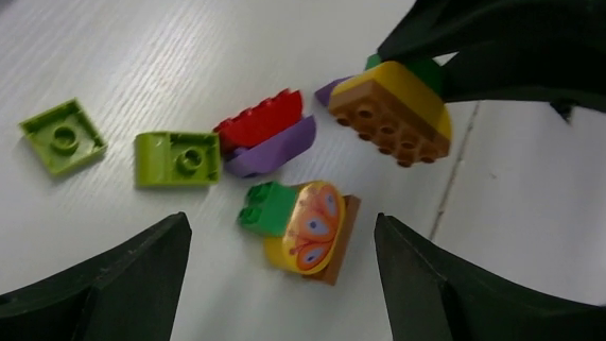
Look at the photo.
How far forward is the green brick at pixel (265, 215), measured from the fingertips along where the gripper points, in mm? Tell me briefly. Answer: Around 66 mm to go.
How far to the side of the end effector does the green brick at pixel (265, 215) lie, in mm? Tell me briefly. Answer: Probably 13 mm left.
